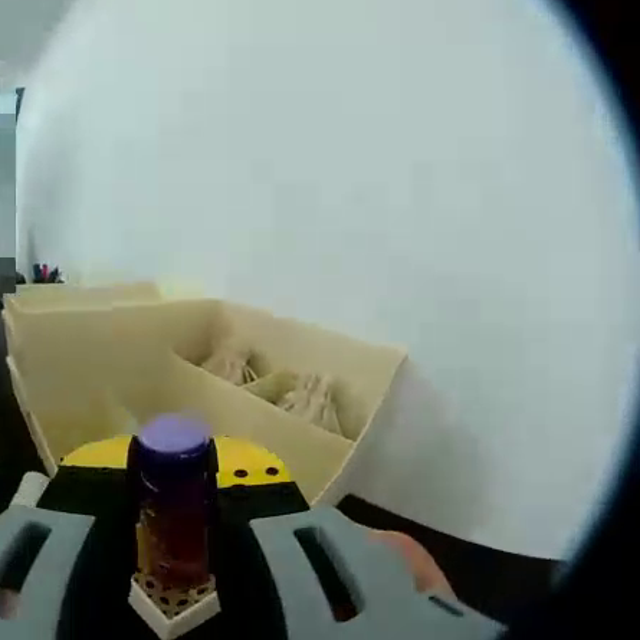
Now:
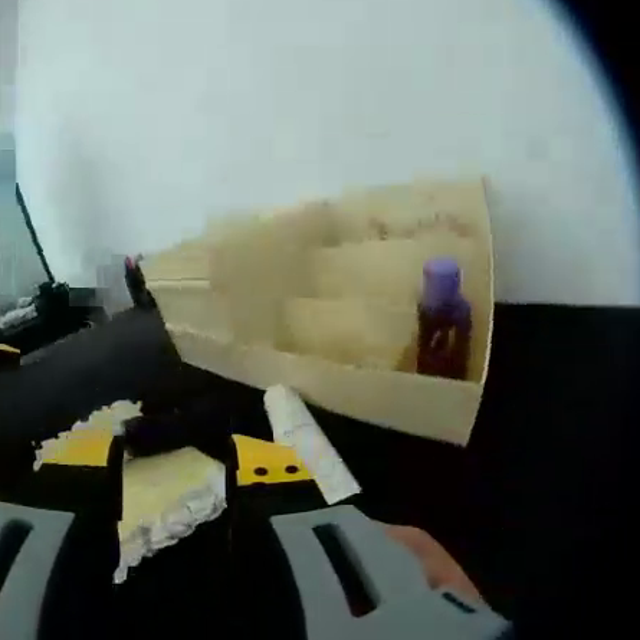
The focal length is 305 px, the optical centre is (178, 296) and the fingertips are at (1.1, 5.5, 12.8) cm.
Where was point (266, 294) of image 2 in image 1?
[91, 377]
